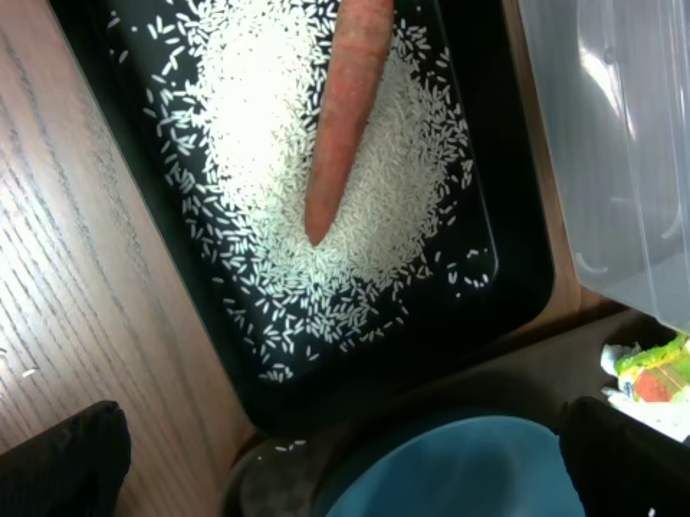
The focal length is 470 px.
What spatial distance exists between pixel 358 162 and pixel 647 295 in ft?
0.600

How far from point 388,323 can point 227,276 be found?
102 mm

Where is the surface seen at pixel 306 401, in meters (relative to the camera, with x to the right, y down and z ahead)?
(-0.022, 0.084, 0.273)

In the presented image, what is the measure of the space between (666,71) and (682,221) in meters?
0.071

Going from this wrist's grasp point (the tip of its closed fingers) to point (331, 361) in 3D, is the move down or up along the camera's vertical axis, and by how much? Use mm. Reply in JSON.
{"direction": "down", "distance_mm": 28}

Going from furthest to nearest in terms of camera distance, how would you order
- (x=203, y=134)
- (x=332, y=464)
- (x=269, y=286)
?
(x=332, y=464)
(x=269, y=286)
(x=203, y=134)

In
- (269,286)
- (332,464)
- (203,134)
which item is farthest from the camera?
(332,464)

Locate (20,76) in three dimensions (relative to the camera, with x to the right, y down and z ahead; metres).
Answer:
(-0.143, -0.080, 0.203)

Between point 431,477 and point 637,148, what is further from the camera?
point 431,477

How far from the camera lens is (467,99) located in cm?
26.4

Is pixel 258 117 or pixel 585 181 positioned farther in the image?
pixel 585 181

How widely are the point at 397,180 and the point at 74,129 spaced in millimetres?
164

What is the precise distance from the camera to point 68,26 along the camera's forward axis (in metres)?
0.195

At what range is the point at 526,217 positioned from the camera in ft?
0.888

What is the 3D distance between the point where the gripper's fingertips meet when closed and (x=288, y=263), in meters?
0.168

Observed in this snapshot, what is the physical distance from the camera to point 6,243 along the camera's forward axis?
0.710 ft

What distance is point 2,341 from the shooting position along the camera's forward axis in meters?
0.226

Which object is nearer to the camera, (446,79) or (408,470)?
(446,79)

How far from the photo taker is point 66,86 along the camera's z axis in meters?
0.209

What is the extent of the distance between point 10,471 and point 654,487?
9.3 cm

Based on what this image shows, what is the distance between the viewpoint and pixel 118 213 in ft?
0.748

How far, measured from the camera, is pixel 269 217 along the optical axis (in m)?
0.248

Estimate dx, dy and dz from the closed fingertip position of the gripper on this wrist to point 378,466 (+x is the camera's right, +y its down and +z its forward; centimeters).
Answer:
(2.4, 10.4, 21.3)

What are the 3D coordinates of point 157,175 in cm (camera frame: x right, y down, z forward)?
(-9.2, -4.0, 22.7)

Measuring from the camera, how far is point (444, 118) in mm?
265

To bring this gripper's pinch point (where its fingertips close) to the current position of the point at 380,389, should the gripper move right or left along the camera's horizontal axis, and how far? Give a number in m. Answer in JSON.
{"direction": "right", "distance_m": 0.022}

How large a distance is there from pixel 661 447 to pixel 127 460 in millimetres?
99
